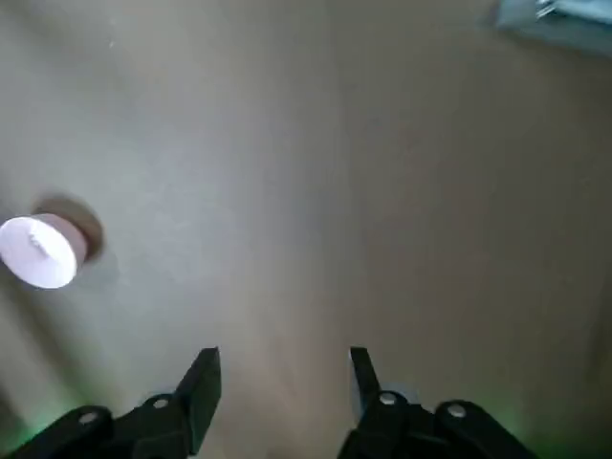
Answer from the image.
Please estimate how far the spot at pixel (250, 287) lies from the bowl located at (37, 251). As the crow flies, the spot at pixel (250, 287) to the bowl located at (37, 251) is 13.9 inches.
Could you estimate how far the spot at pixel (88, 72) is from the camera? From the viewpoint of this photo, the spot at pixel (88, 72) is 18.4 inches away.
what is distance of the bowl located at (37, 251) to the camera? The bowl located at (37, 251) lies at roughly 23.4 inches from the camera.
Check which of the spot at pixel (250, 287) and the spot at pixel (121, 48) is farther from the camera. Of the spot at pixel (250, 287) and the spot at pixel (121, 48), the one farther from the camera is the spot at pixel (250, 287).
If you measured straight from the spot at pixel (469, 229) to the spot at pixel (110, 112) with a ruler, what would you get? The vector from the spot at pixel (469, 229) to the spot at pixel (110, 112) has a length of 19.8 inches.
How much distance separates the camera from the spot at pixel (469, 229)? The distance from the camera to the spot at pixel (469, 229) comes out to 19.4 inches.
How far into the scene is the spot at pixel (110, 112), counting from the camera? Seen from the camera, the spot at pixel (110, 112) lies at a depth of 19.1 inches.
